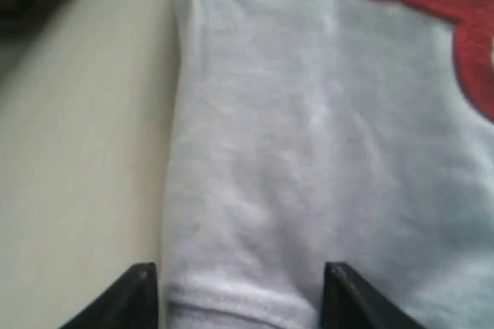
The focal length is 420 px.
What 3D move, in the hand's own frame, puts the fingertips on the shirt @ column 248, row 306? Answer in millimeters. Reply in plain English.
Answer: To get to the shirt @ column 248, row 306: 1 millimeter right, 1 millimeter down and 5 millimeters back.
